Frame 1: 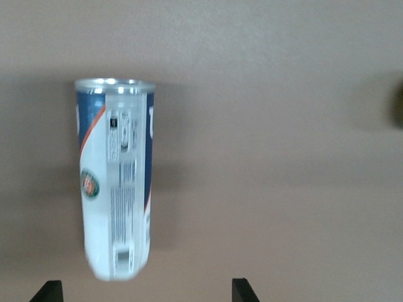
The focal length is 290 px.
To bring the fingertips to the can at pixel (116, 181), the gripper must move 3.5 centimetres to the left, 4.6 centimetres up and 10.9 centimetres forward.
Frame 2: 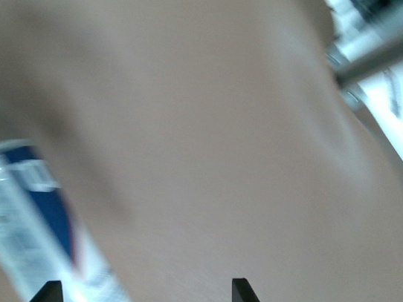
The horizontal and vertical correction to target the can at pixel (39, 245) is 8.8 centimetres to the left and 0.2 centimetres up.
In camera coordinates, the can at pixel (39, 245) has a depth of 22.2 centimetres.
